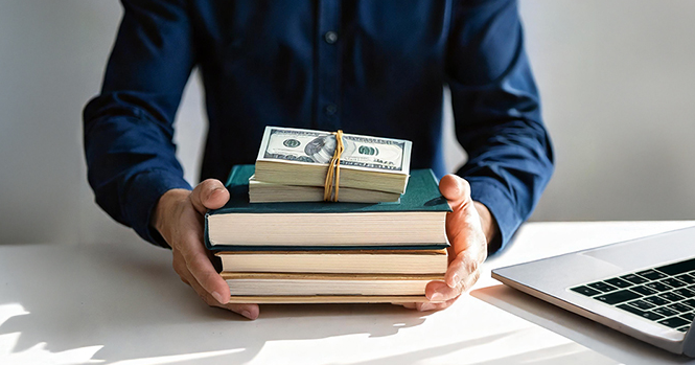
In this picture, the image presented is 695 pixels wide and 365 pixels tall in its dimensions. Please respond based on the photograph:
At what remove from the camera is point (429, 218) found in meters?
0.84

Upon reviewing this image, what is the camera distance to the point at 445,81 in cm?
170

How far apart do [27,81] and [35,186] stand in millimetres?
351

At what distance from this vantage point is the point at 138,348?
0.83m

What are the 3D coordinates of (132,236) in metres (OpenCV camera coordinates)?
(-0.77, 0.19, 2.24)

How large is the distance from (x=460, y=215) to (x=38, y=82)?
5.22 feet

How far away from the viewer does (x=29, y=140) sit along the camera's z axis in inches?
80.0

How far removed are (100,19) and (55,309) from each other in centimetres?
130

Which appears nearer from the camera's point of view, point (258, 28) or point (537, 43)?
point (258, 28)

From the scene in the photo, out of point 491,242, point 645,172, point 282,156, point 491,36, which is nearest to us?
point 282,156

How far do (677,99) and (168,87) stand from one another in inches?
70.4

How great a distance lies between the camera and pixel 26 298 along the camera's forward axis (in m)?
1.01

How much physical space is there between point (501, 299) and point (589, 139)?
5.12 feet

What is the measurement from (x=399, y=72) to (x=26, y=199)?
52.5 inches

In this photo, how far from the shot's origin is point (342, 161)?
860mm

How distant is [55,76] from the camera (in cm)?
200

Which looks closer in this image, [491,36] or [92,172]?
[92,172]

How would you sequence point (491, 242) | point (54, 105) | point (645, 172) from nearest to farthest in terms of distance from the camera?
point (491, 242), point (54, 105), point (645, 172)

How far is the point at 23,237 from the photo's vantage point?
211 centimetres

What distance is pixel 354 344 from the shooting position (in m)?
0.83

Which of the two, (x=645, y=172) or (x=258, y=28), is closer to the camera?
(x=258, y=28)

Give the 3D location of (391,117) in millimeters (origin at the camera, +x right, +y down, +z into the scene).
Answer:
(116, -172, 1669)

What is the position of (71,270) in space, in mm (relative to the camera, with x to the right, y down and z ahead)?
(-504, 160, 1142)
